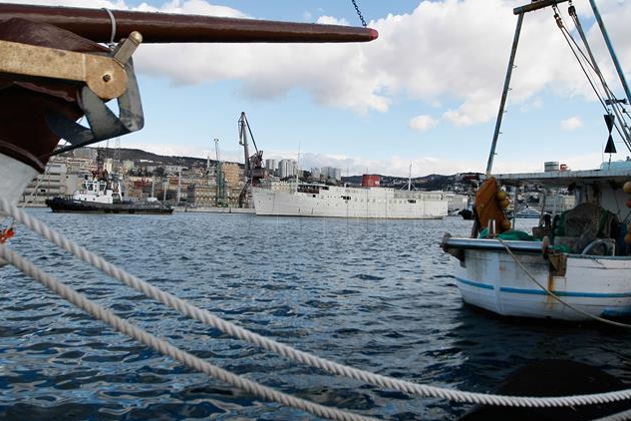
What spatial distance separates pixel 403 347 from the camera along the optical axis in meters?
8.49

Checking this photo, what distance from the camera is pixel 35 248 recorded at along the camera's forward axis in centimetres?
2217

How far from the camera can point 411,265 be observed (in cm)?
2114

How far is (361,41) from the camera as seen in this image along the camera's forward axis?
434 cm

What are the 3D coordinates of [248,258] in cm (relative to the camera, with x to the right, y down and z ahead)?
(-304, 221, 2177)

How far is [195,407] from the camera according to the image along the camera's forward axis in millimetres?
5693

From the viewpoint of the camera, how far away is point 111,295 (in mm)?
11504

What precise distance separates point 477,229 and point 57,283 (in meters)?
11.6

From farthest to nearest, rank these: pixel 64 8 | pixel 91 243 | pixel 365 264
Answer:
pixel 91 243, pixel 365 264, pixel 64 8

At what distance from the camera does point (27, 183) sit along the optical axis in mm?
2988

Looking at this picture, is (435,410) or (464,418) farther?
(435,410)

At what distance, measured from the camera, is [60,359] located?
716 centimetres

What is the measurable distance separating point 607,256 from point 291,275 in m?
10.1

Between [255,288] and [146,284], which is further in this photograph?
[255,288]

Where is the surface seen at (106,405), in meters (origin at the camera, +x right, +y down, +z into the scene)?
(-2.44, 2.28, 5.62)

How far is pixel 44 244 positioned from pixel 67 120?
2476cm

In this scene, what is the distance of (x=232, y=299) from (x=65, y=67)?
33.2 feet

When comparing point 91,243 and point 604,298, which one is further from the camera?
point 91,243

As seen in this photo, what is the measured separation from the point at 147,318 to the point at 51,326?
1672 millimetres

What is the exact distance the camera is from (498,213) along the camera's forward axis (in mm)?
12704

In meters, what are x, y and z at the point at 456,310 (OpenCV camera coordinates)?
(3.45, 2.46, 11.66)

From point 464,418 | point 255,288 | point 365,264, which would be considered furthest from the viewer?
point 365,264

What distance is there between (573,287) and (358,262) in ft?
41.3
